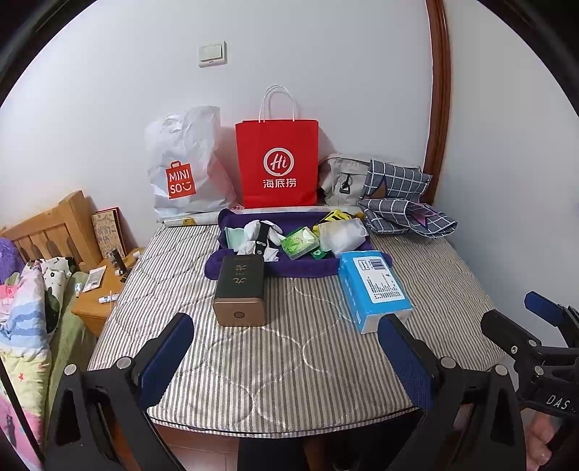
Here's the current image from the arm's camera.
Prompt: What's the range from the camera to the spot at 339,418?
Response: about 0.235 meters

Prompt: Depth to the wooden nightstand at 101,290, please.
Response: about 0.613 meters

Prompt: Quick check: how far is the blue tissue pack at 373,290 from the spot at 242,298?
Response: about 0.210 meters

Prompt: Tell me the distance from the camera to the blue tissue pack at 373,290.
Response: about 0.344 meters

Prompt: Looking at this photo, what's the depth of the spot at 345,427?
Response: about 0.233 meters

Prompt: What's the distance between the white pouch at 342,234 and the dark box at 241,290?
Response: about 0.262 meters

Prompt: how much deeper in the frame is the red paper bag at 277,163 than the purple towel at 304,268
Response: about 0.149 meters

